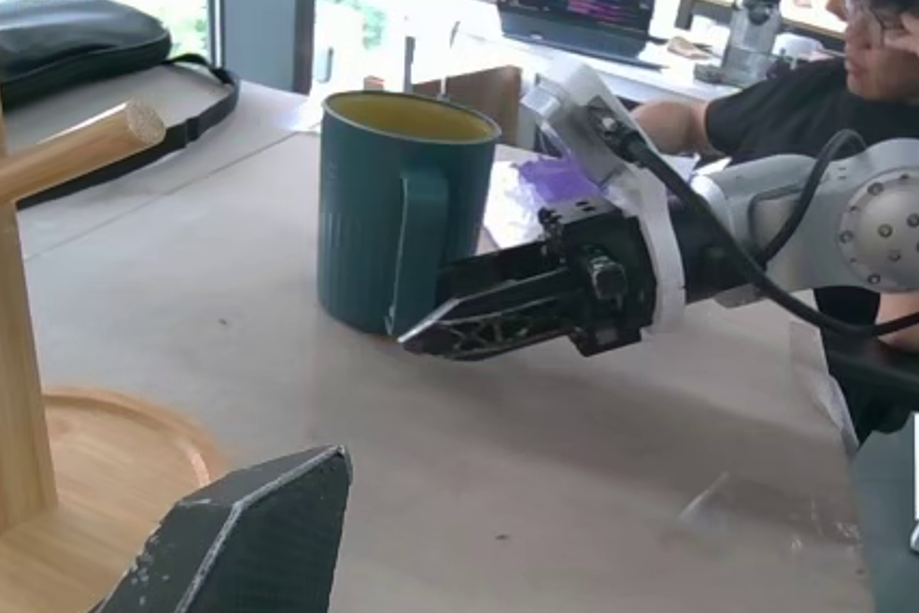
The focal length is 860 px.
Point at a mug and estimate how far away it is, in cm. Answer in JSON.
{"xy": [399, 207], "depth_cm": 35.5}
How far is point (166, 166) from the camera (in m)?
0.517
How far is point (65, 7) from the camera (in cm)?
61.3
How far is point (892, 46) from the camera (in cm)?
85.8
